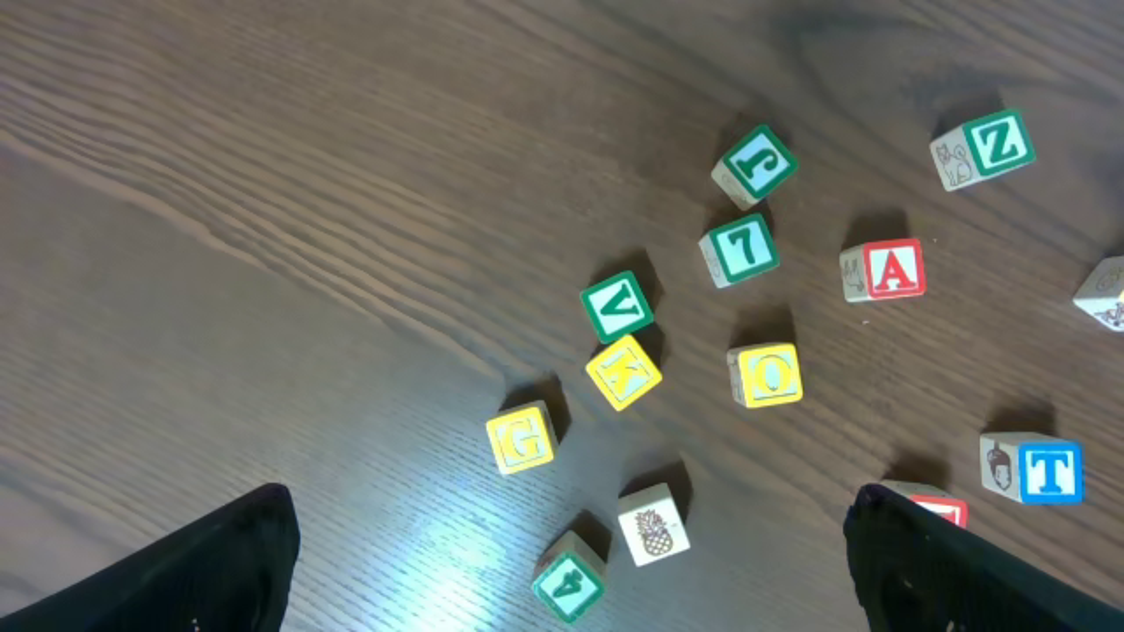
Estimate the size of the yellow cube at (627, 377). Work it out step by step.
True size ~ 3.0 cm
Opposite edges: (606, 349), (641, 396)
Apparent size = sqrt((641 - 606)**2 + (396 - 349)**2) = 59 px
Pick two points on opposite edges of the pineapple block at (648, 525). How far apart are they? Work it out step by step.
True size ~ 3.0 cm
Opposite edges: (623, 534), (678, 515)
Apparent size = sqrt((678 - 623)**2 + (534 - 515)**2) = 58 px
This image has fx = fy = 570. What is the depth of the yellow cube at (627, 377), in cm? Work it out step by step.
Distance from the camera = focal length * true size / apparent size = 570 * 3.0 / 59 = 29.0 cm
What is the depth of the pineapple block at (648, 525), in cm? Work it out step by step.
Distance from the camera = focal length * true size / apparent size = 570 * 3.0 / 58 = 29.5 cm
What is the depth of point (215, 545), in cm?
7.9
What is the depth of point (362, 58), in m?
0.345
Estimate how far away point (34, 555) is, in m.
0.350
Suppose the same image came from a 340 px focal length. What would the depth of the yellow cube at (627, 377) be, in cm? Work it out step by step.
Distance from the camera = focal length * true size / apparent size = 340 * 3.0 / 59 = 17.3 cm
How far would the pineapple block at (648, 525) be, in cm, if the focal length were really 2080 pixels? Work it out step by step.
Distance from the camera = focal length * true size / apparent size = 2080 * 3.0 / 58 = 107.6 cm
